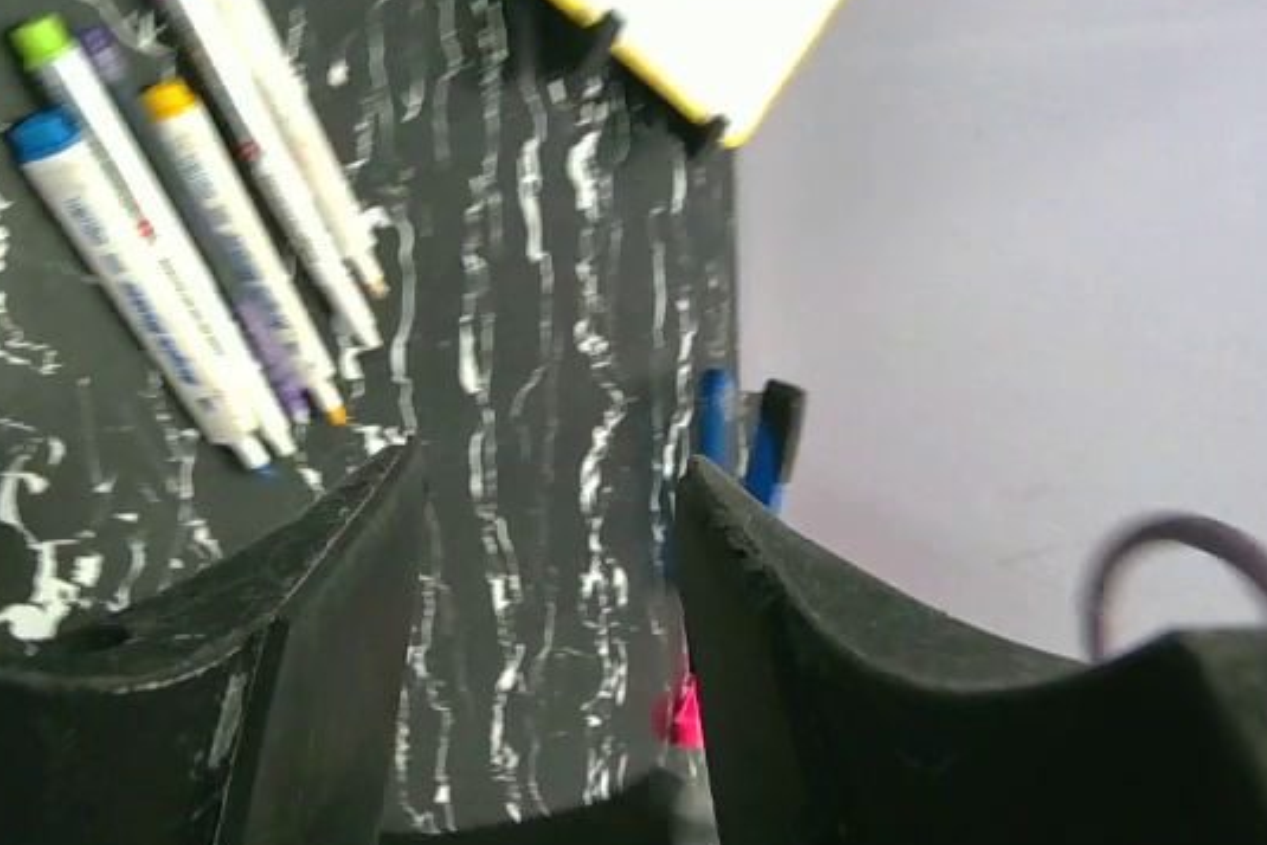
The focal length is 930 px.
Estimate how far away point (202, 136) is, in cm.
23.2
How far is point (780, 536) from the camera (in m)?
0.105
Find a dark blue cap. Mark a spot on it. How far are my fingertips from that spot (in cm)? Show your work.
Where the fingertips would meet: at (544, 475), depth ≈ 14.9 cm
Dark blue cap: at (48, 131), depth ≈ 19.8 cm
Forward = object depth − fingertip depth = 19.8 − 14.9 = 4.9 cm
Right of the fingertips ≈ -10.8 cm
Down from the fingertips ≈ -6.8 cm
Distance = √(forward² + right² + down²) = √(4.9² + (-10.8)² + (-6.8)²) = 13.7 cm
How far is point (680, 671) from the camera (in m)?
0.591
